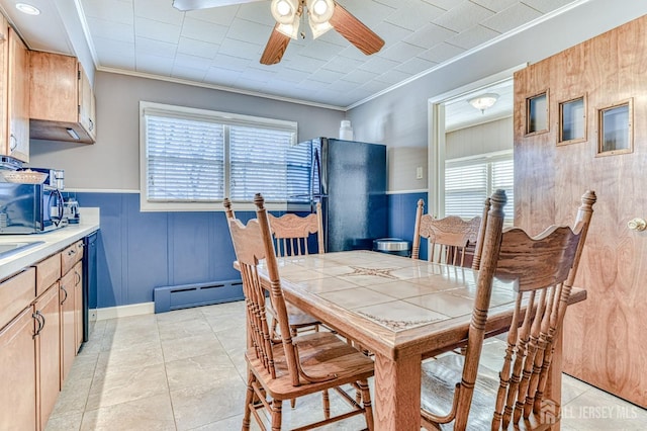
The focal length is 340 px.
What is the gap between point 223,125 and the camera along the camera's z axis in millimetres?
3799

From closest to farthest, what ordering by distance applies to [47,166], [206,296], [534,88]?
[534,88]
[47,166]
[206,296]

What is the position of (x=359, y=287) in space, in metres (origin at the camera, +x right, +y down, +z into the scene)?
(0.14, 0.27, 1.29)

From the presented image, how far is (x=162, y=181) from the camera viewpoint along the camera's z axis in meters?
3.50

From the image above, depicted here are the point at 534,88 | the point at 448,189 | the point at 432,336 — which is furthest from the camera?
the point at 448,189

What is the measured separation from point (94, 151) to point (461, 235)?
327cm

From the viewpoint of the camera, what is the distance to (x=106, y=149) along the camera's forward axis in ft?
10.7

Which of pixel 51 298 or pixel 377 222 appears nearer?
pixel 51 298

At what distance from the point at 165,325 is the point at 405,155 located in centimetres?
286

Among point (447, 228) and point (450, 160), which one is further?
point (450, 160)

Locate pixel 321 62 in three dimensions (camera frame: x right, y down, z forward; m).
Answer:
(-0.01, -1.40, 3.13)

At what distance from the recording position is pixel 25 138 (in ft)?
7.41

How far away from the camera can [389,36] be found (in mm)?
2656

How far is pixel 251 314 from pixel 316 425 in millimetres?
463

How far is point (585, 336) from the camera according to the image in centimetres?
202

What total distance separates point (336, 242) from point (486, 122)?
3.67 m

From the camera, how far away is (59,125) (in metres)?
2.52

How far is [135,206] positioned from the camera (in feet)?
11.0

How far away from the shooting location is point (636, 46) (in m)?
1.76

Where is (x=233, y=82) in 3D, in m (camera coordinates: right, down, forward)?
(-0.96, -1.41, 3.61)

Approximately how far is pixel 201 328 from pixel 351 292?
2.22 meters

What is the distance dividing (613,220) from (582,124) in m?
0.58
